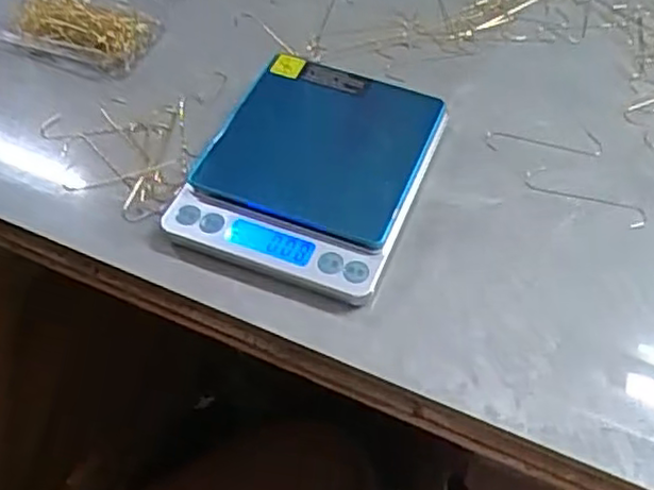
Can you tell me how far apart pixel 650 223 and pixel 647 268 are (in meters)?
0.029

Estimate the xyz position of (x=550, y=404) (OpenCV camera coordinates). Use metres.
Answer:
(0.095, 0.068, 0.303)

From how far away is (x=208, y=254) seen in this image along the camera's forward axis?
13.62 inches

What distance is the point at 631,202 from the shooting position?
36.3cm

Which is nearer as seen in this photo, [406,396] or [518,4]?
[406,396]

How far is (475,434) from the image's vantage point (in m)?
0.306

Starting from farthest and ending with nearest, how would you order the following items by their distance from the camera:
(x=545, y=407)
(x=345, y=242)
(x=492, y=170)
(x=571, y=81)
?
(x=571, y=81)
(x=492, y=170)
(x=345, y=242)
(x=545, y=407)

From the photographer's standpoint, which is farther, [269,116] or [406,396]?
[269,116]

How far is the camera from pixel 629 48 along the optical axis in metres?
0.430

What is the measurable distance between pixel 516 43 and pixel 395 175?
157 millimetres

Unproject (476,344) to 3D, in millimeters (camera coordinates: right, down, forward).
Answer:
(67, 44, 319)

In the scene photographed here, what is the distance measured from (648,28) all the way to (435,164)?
0.187 m

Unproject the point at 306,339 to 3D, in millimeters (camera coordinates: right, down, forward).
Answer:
(-9, 42, 324)

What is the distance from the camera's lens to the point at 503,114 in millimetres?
398

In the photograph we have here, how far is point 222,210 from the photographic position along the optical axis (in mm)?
351

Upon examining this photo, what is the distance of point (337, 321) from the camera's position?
0.329 m

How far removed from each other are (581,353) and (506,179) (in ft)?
0.338

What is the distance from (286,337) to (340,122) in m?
0.119

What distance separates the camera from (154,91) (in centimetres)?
41.9

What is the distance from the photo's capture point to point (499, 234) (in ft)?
1.160

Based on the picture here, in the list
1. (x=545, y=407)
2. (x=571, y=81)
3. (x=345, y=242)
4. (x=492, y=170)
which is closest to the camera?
(x=545, y=407)

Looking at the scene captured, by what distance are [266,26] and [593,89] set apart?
20.7 cm
